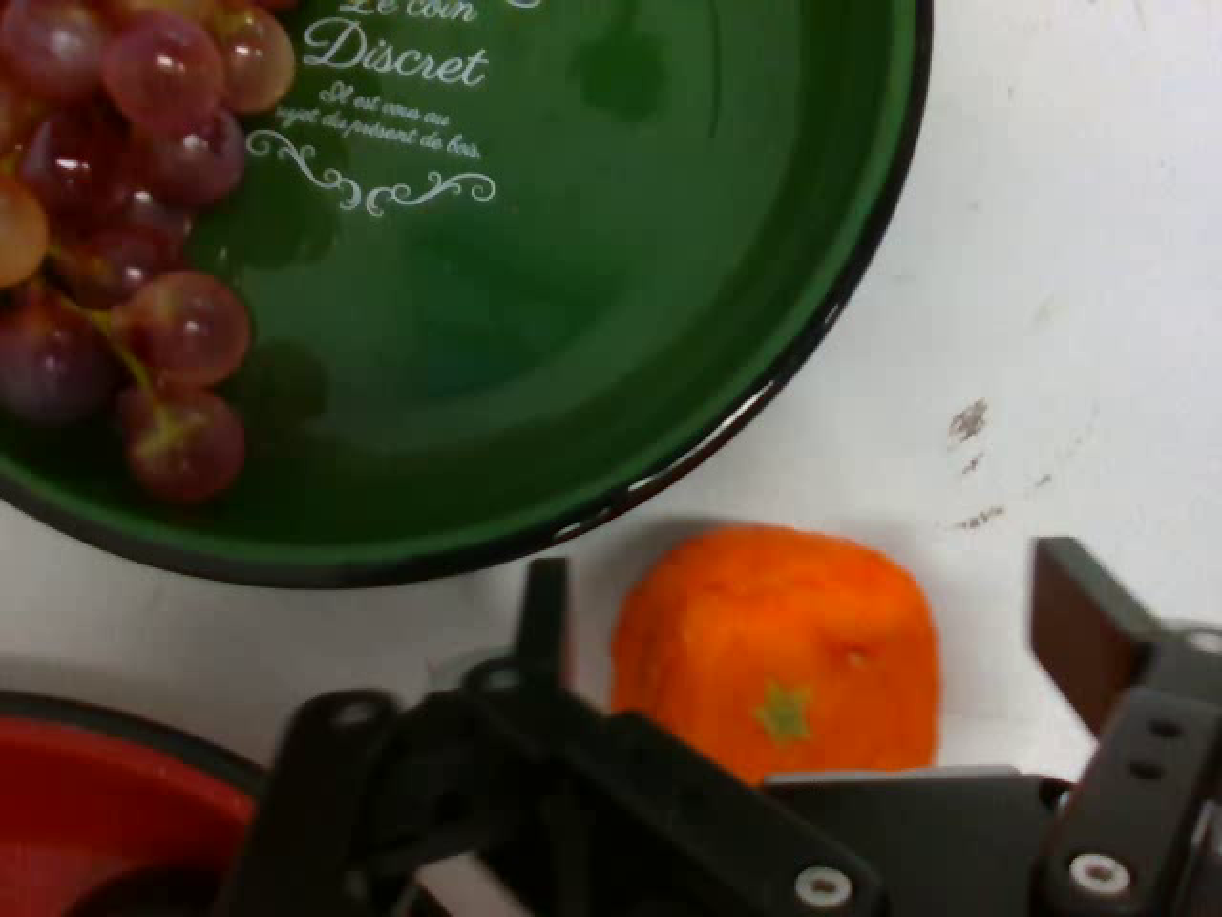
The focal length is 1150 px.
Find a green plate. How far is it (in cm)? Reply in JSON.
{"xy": [537, 239], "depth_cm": 24.0}
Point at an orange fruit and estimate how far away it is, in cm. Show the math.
Pixel: (774, 644)
Edges: (613, 654), (936, 654)
Span in the image = 936 - 613 = 323 px
Actual span ≈ 6.0 cm
Distance = focal length × actual span / span in the image = 1150 × 6.0 / 323 = 21.4 cm
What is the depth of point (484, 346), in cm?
23.7
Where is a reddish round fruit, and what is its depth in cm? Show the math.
Pixel: (184, 438)
Edges: (181, 390), (181, 503)
Span in the image = 503 - 390 = 113 px
Actual span ≈ 2.0 cm
Distance = focal length × actual span / span in the image = 1150 × 2.0 / 113 = 20.4 cm
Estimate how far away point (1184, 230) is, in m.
0.245
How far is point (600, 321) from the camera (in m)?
0.238
